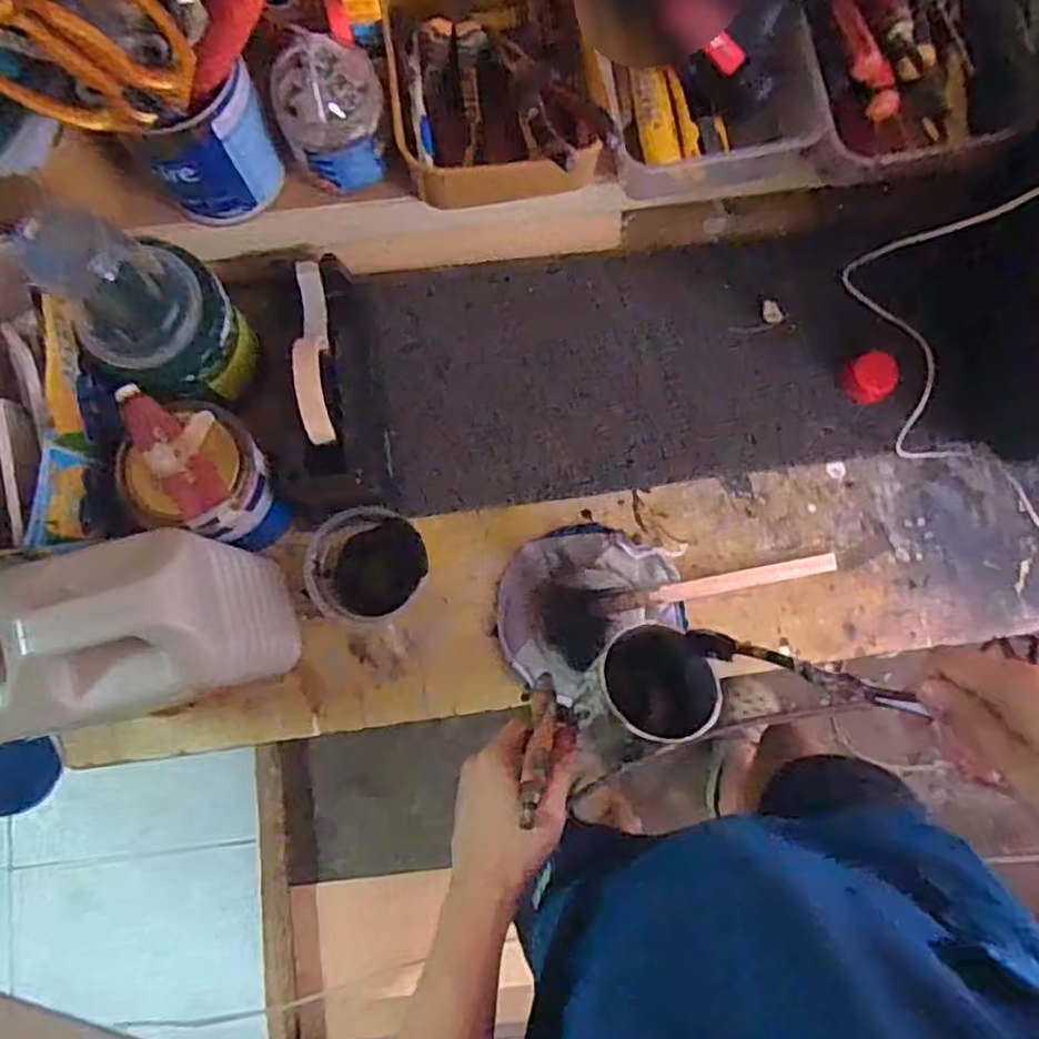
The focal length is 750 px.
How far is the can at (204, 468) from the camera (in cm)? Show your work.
Edges: (115, 468), (270, 468)
Actual span ~ 12.6 cm
Span in pixels = 270 - 115 = 155 px
Distance from the camera = focal length * actual span / span in pixels = 750 * 12.6 / 155 = 61.0 cm
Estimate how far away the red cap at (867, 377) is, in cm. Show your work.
Edges: (842, 376), (899, 376)
Actual span ~ 5.2 cm
Span in pixels = 899 - 842 = 57 px
Distance from the camera = focal length * actual span / span in pixels = 750 * 5.2 / 57 = 68.4 cm
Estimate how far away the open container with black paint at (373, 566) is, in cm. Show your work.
Edges: (302, 567), (429, 567)
Actual span ~ 10.5 cm
Span in pixels = 429 - 302 = 127 px
Distance from the camera = focal length * actual span / span in pixels = 750 * 10.5 / 127 = 62.0 cm
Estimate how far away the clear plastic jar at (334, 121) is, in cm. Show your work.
Edges: (327, 35), (327, 188)
Actual span ~ 10.9 cm
Span in pixels = 188 - 35 = 153 px
Distance from the camera = focal length * actual span / span in pixels = 750 * 10.9 / 153 = 53.4 cm
